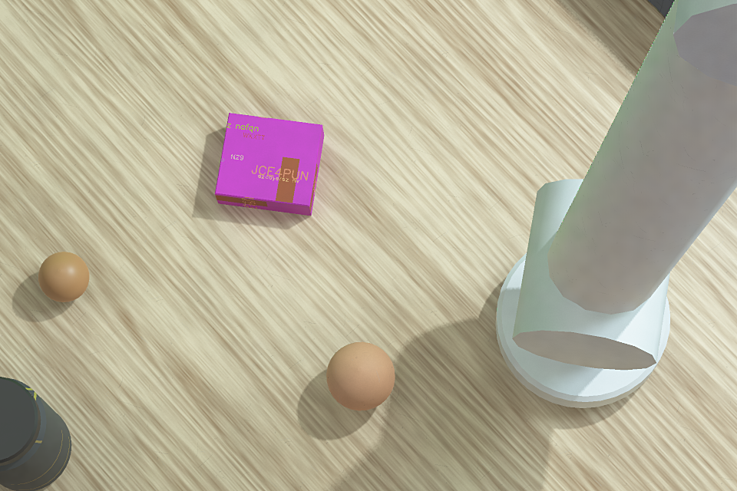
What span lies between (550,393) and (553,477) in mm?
72

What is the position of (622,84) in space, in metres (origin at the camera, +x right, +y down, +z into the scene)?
(0.221, -0.140, 1.693)

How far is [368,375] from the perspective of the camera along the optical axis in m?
1.575

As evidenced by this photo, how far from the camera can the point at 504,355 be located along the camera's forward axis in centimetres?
161.8

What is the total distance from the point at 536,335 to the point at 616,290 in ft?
0.373

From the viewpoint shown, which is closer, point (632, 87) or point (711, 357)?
point (632, 87)

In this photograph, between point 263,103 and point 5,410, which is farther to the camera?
point 263,103

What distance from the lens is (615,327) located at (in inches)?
55.73

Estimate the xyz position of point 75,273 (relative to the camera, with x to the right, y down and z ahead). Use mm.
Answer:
(-245, 23, 1624)

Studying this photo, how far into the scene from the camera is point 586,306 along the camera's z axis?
4.617 ft

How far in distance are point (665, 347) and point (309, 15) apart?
42.8cm

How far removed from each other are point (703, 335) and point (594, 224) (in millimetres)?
408

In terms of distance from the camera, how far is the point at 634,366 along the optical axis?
1482 millimetres

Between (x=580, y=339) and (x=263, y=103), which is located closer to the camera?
(x=580, y=339)

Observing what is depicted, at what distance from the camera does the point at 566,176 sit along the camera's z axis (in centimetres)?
167.3

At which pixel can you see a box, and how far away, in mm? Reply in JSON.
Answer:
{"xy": [269, 164], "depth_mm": 1653}

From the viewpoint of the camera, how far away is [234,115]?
166.6 centimetres

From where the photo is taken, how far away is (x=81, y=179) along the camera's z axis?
5.533 ft
